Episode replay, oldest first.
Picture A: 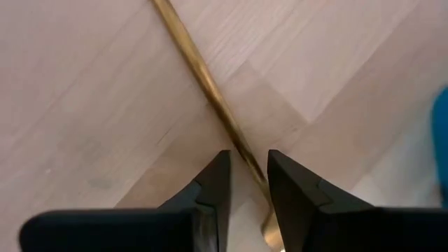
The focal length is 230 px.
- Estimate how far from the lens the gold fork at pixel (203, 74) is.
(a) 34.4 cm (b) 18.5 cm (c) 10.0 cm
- c
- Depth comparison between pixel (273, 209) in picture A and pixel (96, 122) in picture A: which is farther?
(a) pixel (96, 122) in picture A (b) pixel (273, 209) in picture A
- b
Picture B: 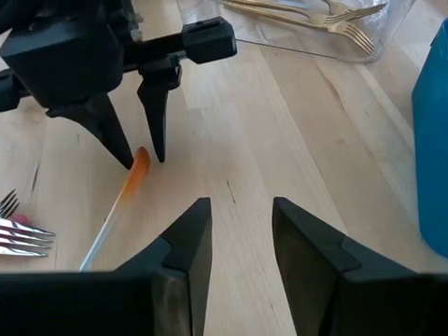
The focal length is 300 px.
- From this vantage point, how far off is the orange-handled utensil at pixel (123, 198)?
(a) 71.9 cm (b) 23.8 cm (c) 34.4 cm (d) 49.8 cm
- b
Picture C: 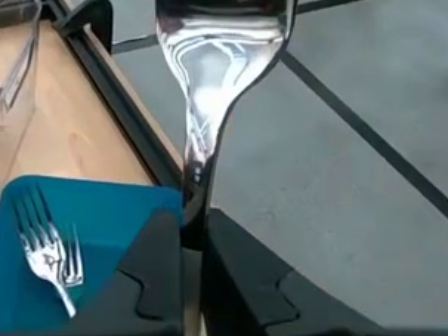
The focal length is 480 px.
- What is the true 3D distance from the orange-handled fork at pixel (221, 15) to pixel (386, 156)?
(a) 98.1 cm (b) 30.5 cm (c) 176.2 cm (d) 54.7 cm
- c
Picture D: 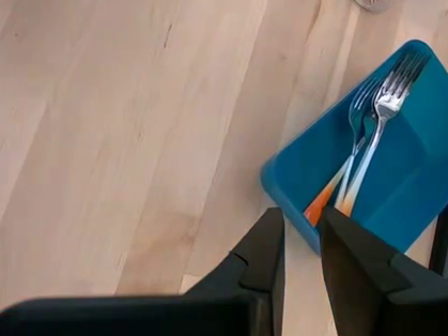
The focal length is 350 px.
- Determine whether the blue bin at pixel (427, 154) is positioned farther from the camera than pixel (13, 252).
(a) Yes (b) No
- a
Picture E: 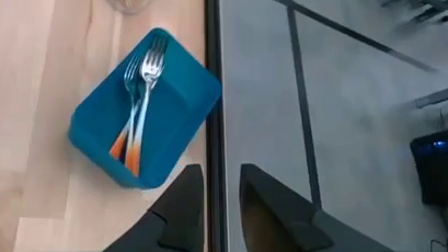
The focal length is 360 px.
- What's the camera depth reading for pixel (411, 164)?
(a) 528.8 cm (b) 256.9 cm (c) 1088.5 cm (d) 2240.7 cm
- b
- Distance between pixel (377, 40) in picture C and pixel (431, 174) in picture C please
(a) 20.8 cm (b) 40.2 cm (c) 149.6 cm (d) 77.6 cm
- d
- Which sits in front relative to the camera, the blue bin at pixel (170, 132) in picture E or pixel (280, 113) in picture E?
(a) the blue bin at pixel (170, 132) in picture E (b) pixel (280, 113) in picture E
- a
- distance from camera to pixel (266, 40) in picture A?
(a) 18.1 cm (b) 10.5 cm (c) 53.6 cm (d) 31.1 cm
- b
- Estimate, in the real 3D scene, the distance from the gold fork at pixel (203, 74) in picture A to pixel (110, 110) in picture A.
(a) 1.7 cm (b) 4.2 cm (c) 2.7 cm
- b
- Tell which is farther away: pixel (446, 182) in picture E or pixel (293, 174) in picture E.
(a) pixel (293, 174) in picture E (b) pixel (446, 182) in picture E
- b
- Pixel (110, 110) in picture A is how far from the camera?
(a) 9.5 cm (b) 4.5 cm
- a
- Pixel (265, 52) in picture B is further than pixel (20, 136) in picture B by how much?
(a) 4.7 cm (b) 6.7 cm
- a
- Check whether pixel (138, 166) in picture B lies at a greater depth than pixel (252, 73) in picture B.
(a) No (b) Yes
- a
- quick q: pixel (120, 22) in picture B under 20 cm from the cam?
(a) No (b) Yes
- b
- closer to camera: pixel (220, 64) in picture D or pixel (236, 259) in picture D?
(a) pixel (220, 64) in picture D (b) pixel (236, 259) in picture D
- b
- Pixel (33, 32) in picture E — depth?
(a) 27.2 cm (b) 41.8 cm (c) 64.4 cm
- b
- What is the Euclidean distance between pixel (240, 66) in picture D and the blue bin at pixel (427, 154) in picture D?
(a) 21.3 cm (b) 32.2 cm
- a
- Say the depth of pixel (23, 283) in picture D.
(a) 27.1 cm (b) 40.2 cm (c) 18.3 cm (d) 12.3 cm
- a
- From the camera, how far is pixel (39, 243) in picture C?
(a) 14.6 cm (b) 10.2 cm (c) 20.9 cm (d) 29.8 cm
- d
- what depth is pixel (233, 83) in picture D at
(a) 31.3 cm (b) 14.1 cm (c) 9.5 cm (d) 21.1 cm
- a
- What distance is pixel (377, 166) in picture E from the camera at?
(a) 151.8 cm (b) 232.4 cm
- b
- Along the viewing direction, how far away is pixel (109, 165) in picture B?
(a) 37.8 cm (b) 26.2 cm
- b
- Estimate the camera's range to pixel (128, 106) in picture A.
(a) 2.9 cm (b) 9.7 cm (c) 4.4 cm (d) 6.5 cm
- b
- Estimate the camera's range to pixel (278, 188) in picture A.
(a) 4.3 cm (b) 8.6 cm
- b
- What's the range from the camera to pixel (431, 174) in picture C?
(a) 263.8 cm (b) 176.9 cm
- b
